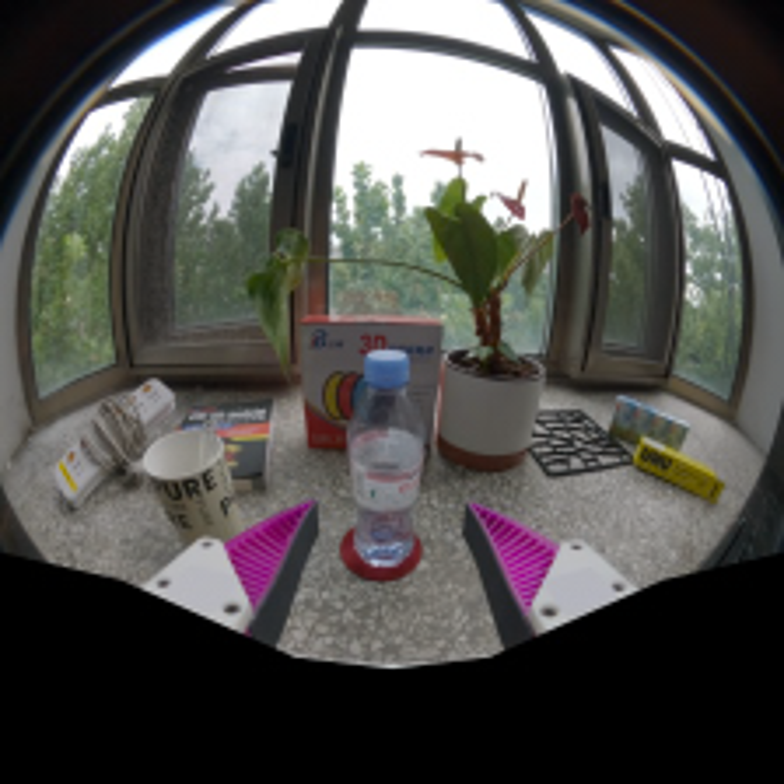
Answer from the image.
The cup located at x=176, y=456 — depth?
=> ~0.244 m
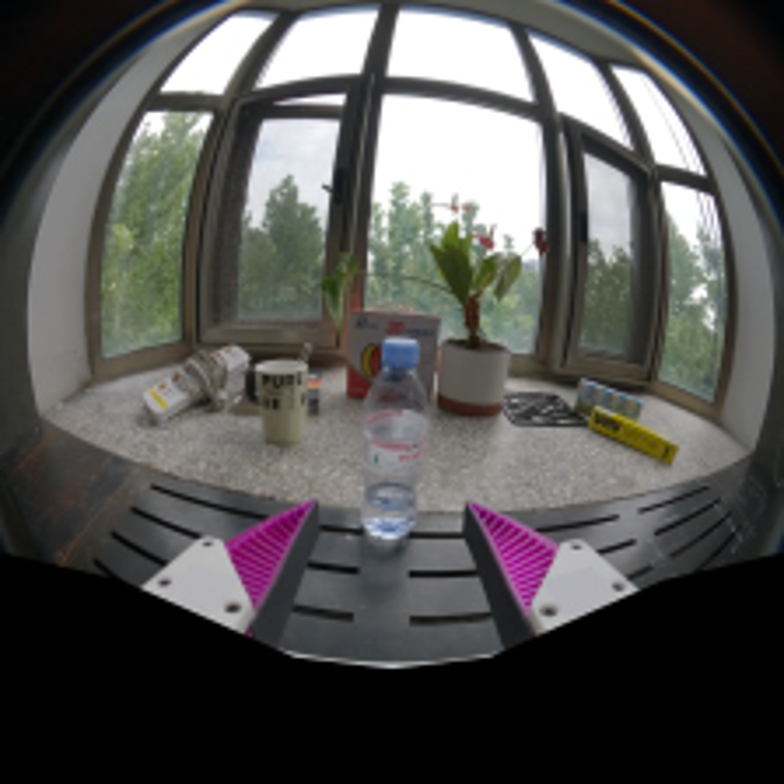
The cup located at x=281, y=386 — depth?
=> ~0.463 m
